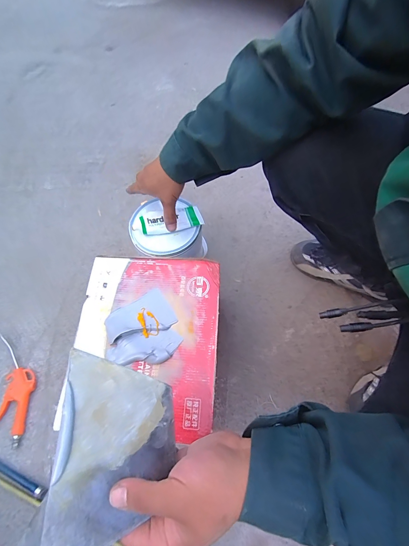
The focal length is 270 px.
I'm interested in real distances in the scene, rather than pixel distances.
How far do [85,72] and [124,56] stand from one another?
0.583ft

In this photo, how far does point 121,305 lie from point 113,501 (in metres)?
0.320

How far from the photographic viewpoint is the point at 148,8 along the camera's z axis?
1.380 metres

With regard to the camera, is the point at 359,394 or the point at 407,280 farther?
the point at 359,394

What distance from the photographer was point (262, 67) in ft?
1.183

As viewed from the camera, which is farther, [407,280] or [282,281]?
[282,281]

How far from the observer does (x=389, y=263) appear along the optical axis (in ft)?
0.879

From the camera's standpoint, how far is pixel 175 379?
0.428 meters

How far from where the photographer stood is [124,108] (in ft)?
3.496

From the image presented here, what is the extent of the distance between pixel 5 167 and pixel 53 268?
45.7cm

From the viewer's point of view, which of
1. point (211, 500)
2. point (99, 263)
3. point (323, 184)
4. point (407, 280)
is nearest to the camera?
point (211, 500)

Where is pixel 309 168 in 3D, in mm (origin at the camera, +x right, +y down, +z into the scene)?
(152, -148, 427)

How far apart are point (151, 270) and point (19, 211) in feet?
1.906

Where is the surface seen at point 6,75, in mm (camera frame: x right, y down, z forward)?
(-787, -769, 1114)

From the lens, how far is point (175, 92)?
1.076m

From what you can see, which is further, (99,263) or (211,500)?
(99,263)

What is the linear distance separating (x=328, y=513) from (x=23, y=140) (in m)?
1.231

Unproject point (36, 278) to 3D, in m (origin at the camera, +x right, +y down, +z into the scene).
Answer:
(-0.459, 0.022, 0.716)

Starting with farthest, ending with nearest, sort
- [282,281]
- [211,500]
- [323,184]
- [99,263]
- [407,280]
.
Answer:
[282,281]
[99,263]
[323,184]
[407,280]
[211,500]

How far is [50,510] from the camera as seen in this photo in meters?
0.193

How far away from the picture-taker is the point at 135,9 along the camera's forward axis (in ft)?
4.580

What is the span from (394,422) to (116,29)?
1702 millimetres

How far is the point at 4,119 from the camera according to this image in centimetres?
102.2
